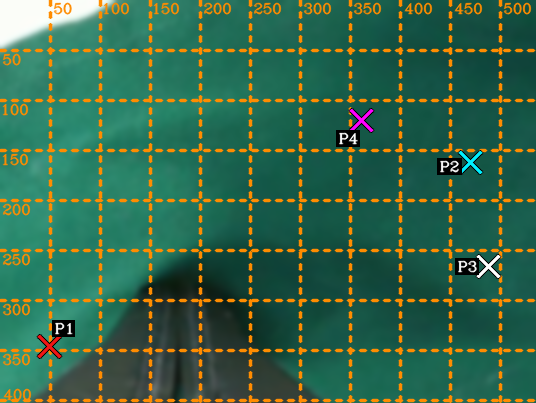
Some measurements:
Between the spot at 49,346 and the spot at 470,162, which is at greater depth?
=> spot at 49,346
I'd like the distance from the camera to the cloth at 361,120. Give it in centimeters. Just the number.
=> 12.9
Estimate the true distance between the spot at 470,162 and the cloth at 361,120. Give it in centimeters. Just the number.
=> 2.2
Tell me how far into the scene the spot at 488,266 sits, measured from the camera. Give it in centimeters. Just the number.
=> 13.7
